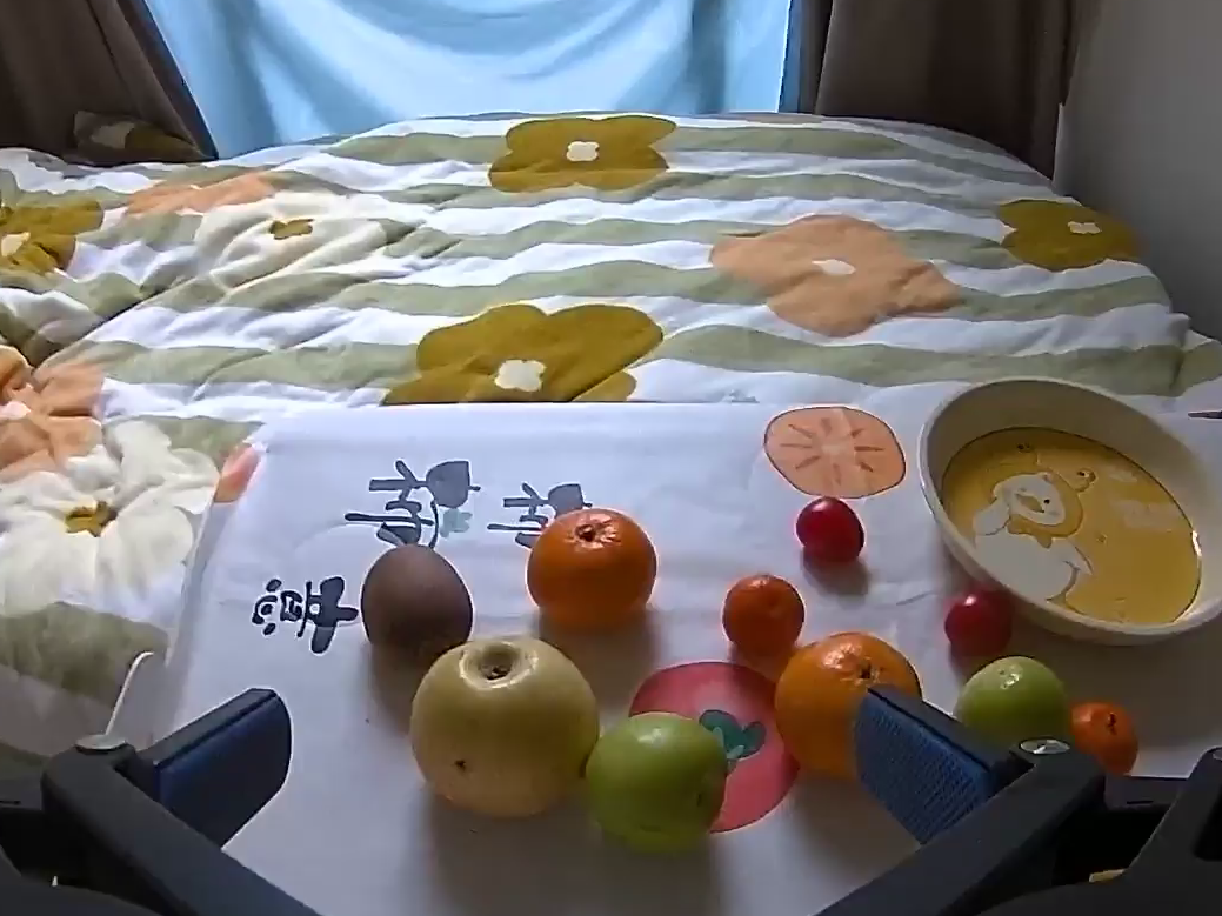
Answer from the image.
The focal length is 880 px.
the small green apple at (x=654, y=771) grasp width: 2.0 in
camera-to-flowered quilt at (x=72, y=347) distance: 38.8 in
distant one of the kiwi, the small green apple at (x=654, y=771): the kiwi
